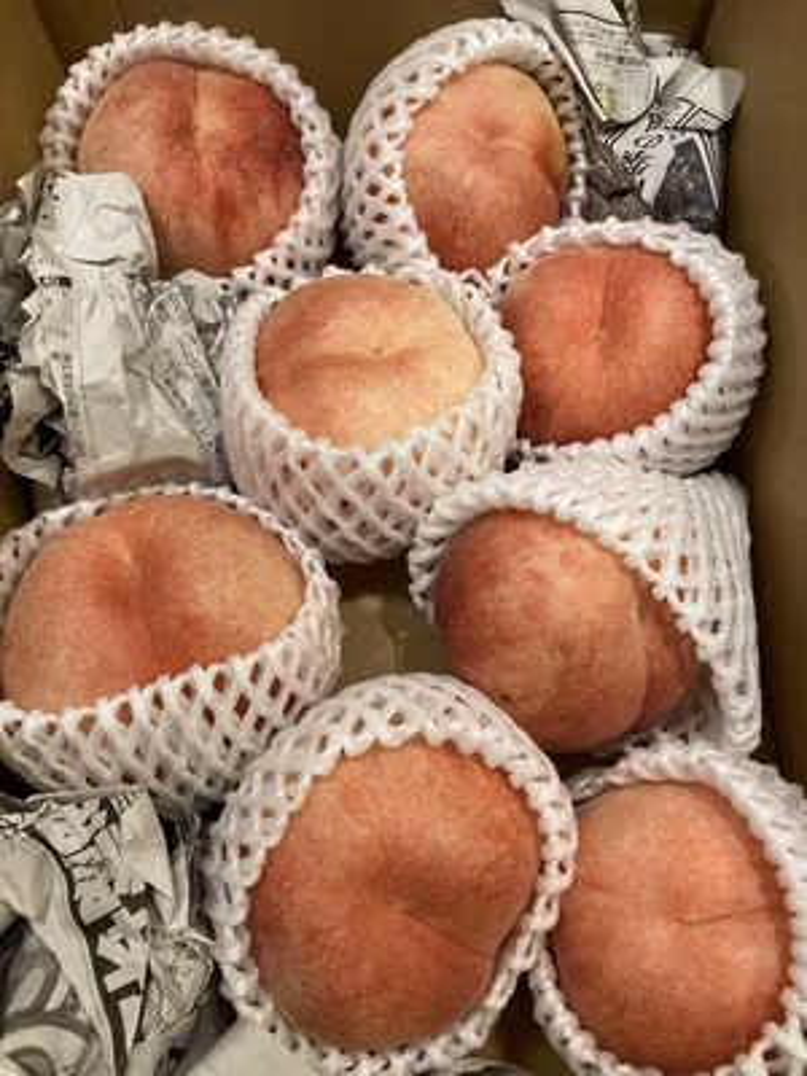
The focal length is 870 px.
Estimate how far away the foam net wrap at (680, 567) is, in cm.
28.9
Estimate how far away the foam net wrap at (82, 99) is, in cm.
34.0
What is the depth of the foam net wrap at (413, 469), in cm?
30.6
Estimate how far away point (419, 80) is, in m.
0.303
